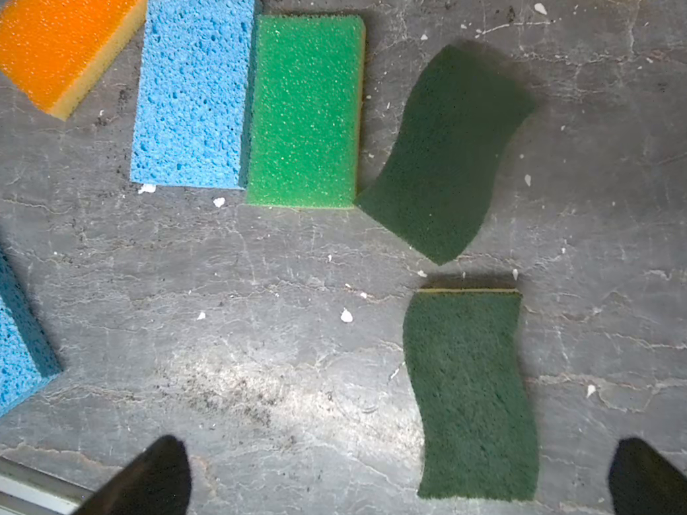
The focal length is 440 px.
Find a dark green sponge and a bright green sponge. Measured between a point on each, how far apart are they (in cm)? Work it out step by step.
Dark green sponge: at (458, 325), depth ≈ 26.1 cm
Bright green sponge: at (308, 49), depth ≈ 28.0 cm
Gap in the image plane ≈ 18.2 cm
Depth gap = 28.0 − 26.1 = 1.9 cm
Distance = √(gap in the image plane² + depth gap²) = √(18.2² + 1.9²) = 18.3 cm
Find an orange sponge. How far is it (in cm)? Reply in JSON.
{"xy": [70, 19], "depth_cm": 29.8}
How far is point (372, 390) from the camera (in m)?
0.28
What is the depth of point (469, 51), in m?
0.29
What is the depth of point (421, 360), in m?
0.26
